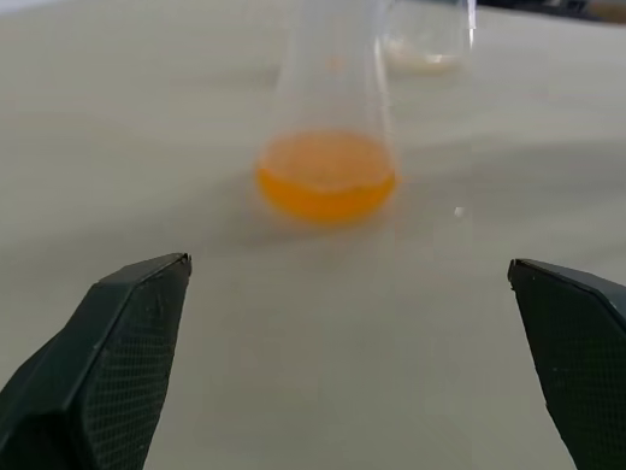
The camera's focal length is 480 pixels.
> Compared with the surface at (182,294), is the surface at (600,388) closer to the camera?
yes
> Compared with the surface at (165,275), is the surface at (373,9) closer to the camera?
no
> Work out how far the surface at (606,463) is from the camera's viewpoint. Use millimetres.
about 68 mm
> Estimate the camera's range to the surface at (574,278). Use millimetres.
about 80 mm
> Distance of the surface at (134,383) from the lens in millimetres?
about 70 mm
